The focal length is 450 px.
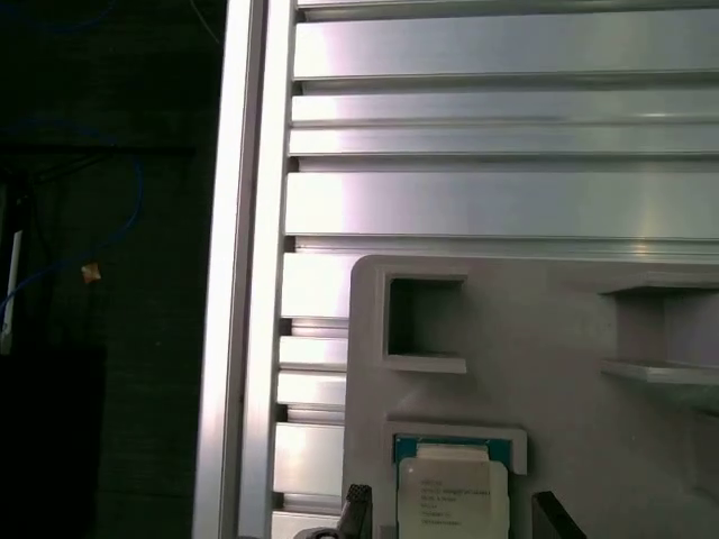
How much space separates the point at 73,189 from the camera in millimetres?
1110

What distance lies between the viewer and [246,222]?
21.8cm

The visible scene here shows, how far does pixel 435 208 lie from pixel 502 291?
0.161ft

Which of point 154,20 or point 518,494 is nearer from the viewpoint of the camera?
point 518,494

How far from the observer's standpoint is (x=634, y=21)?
0.683 feet

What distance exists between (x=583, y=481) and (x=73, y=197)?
1.264 m

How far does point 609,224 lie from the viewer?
0.201 m

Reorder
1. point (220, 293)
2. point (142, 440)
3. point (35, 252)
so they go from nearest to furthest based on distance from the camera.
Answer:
point (220, 293), point (142, 440), point (35, 252)

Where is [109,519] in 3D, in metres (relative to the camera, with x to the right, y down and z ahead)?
(-0.580, 0.565, 1.016)

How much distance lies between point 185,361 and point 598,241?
3.310 ft

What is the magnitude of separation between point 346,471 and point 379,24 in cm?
21.4

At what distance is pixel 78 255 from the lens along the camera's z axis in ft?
3.573

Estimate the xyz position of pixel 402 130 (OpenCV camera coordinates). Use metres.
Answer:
(0.020, -0.070, 0.215)

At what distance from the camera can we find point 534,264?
195 mm

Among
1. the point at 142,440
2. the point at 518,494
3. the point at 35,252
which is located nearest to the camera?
the point at 518,494

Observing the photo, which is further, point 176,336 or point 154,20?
point 154,20

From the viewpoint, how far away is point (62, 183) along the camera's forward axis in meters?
1.115

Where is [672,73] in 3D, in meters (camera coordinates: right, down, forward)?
(0.145, -0.094, 0.205)

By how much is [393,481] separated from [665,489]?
0.112m

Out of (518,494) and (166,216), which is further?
(166,216)

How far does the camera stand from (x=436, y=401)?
7.60 inches

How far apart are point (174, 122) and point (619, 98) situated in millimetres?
1123

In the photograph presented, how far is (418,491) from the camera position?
0.177 metres
